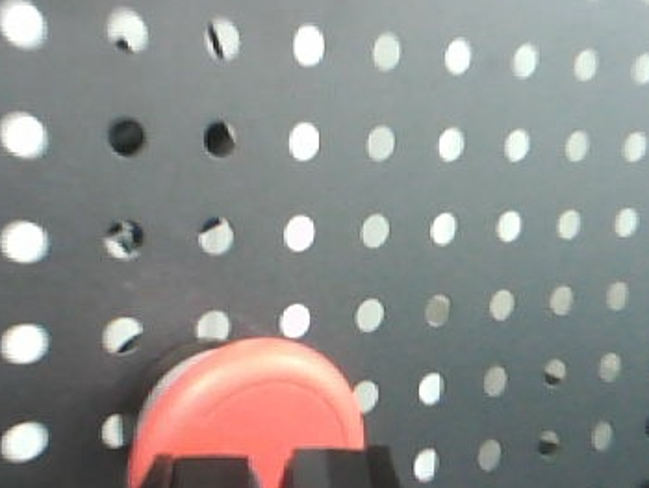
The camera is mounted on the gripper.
Q: point (x=423, y=175) further from lens than point (x=559, y=457)
Write 1 for yes and 0 for no.
A: 0
Q: Estimate, in the real 3D scene, the distance from point (x=559, y=457) to point (x=434, y=260). Report lengths in millimetres. A rough figure will do.
A: Roughly 61 mm
Q: If I'm looking through this camera, how far away is point (x=41, y=121) in millimetres? A rough figure will do.
A: Roughly 135 mm
Q: Please tell me the depth of point (x=379, y=49) as seen from the camera. Report lengths in millimetres. A rough figure will do.
A: Roughly 162 mm
Q: Out of point (x=586, y=49) and point (x=158, y=52), which one is the farther away?
A: Point (x=586, y=49)
Q: distance camera point (x=434, y=260)
Report lengths in millimetres. A rough figure will do.
A: Roughly 176 mm
Q: What's the as-the-crow-flies distance from point (x=586, y=49) to point (x=41, y=121) in millimetres? A rough figure will do.
A: Roughly 108 mm
